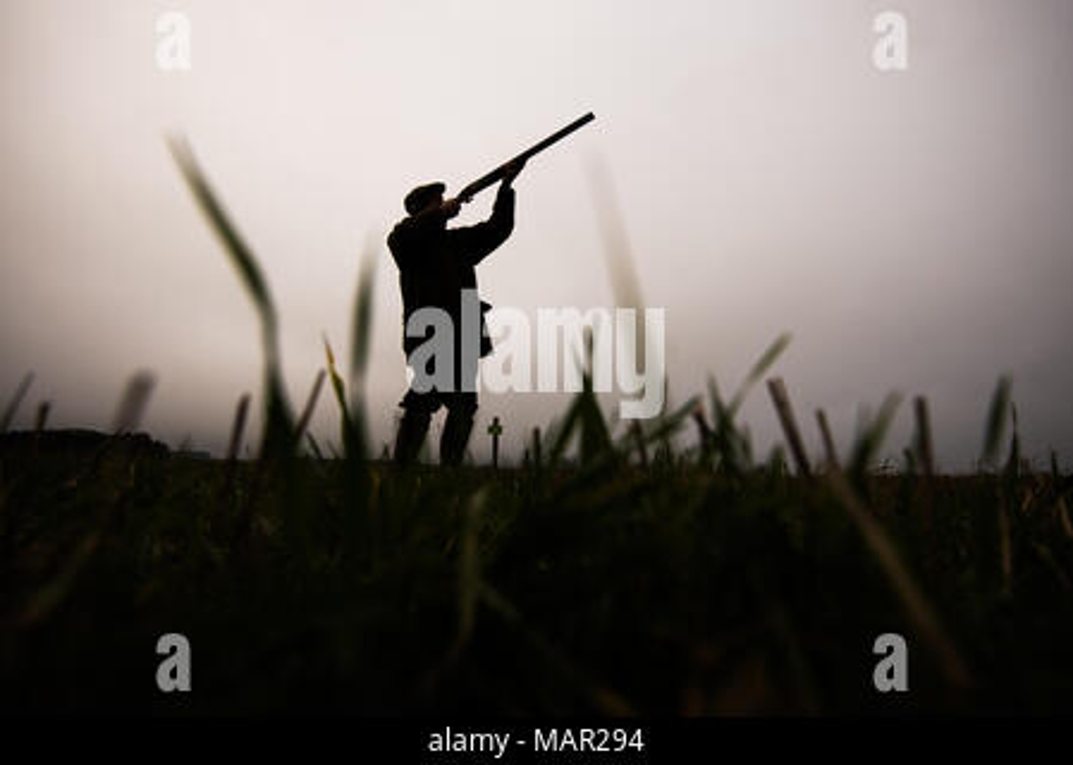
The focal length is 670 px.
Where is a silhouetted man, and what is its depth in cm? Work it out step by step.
Pixel: (443, 290)
Edge pixels: (440, 462), (445, 187)
Apparent span = sqrt((445 - 440)^2 + (462 - 187)^2) = 275 px
Actual span: about 159.9 cm
Depth = focal length * actual span / apparent span = 670 * 159.9 / 275 = 389.6 cm
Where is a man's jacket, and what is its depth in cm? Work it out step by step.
Pixel: (445, 264)
Edge pixels: (402, 347), (500, 187)
Apparent span = sqrt((500 - 402)^2 + (347 - 187)^2) = 188 px
Actual span: about 109.6 cm
Depth = focal length * actual span / apparent span = 670 * 109.6 / 188 = 390.6 cm
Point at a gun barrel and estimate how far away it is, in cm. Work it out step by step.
Pixel: (524, 156)
Edge pixels: (460, 197), (593, 115)
Apparent span = sqrt((593 - 460)^2 + (197 - 115)^2) = 156 px
Actual span: about 100.9 cm
Depth = focal length * actual span / apparent span = 670 * 100.9 / 156 = 433.4 cm
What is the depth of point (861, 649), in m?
0.952
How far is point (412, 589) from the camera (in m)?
1.026
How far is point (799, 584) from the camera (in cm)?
98.6
